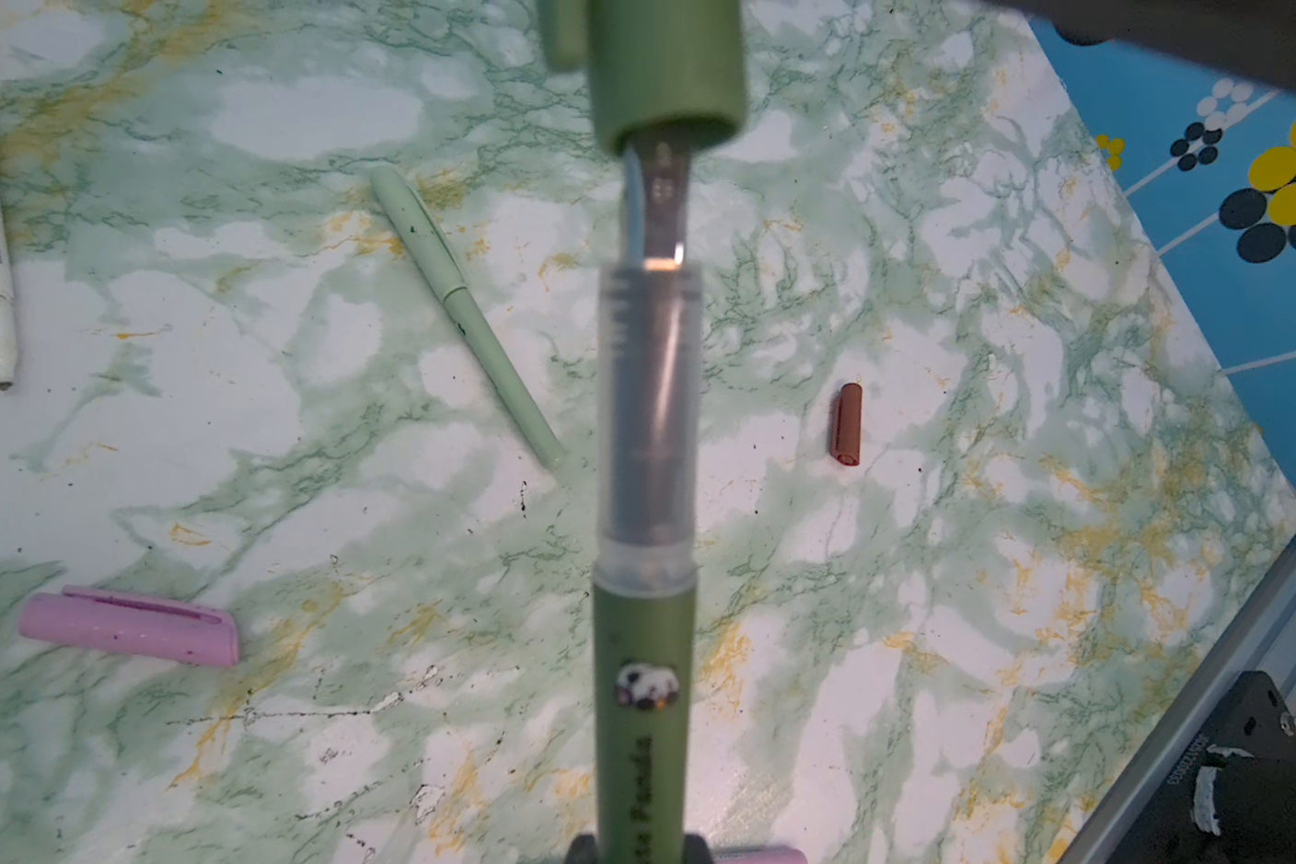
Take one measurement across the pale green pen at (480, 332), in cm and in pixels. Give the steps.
True size ≈ 13.6 cm
Opposite edges: (378, 167), (560, 460)
Apparent size = √((560 - 378)² + (460 - 167)²) = 345 px
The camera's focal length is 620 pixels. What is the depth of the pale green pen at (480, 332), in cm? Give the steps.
Depth = focal length × true size / apparent size = 620 × 13.6 / 345 = 24.4 cm
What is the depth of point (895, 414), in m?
0.35
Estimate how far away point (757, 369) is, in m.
0.32
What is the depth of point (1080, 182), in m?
0.47
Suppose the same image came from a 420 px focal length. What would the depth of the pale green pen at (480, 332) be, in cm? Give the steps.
Depth = focal length × true size / apparent size = 420 × 13.6 / 345 = 16.6 cm
